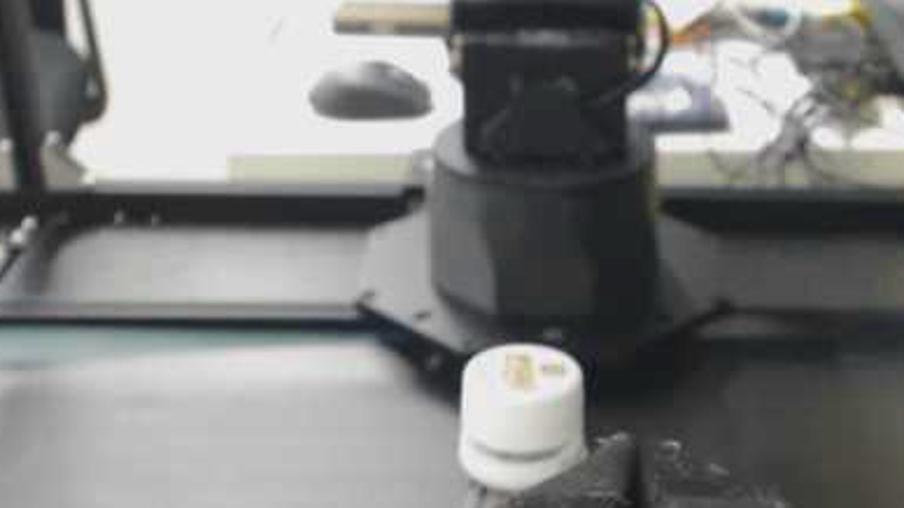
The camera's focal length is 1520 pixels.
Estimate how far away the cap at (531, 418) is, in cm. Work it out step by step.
Real size ~ 3.2 cm
Edges: (460, 418), (583, 418)
Apparent size = 583 - 460 = 123 px
Distance = focal length * real size / apparent size = 1520 * 3.2 / 123 = 39.5 cm
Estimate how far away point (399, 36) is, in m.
1.369
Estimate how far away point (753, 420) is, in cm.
77.0
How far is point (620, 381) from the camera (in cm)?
80.6
